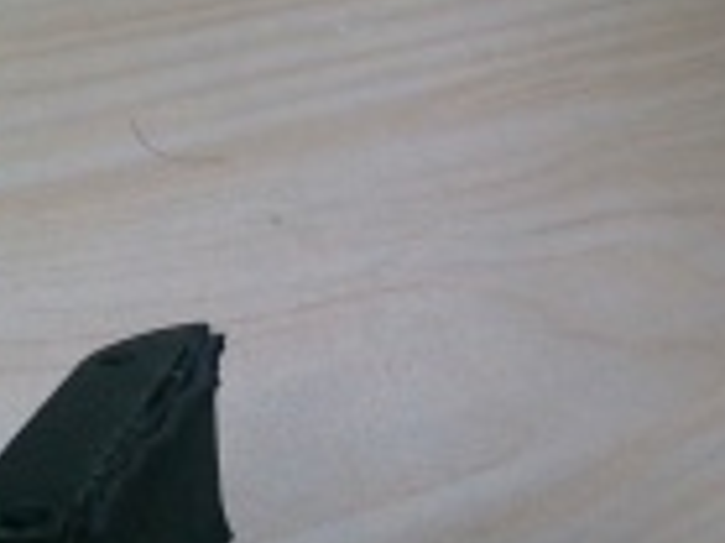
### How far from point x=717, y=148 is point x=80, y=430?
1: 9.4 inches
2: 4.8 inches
2

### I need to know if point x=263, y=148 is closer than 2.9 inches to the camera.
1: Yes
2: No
2

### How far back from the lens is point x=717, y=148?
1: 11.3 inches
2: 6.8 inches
2

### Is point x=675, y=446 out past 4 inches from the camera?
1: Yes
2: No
1

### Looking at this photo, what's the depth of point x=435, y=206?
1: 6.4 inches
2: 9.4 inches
1

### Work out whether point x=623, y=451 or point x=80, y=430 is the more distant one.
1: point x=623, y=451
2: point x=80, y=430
1

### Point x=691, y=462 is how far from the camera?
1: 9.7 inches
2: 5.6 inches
2

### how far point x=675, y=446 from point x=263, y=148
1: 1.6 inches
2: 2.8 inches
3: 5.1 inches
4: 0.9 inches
2

